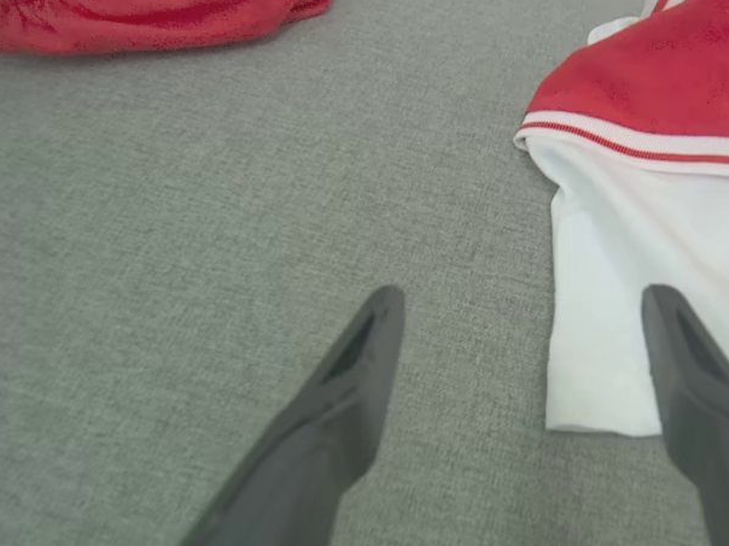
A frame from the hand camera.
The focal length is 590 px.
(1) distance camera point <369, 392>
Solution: 0.092 meters.
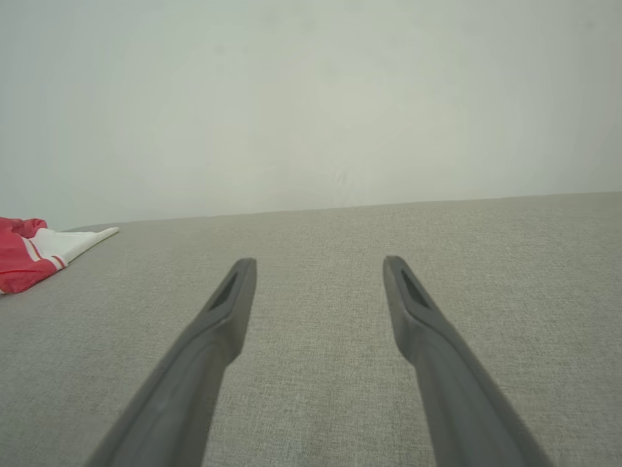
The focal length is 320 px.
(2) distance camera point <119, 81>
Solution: 0.669 meters.
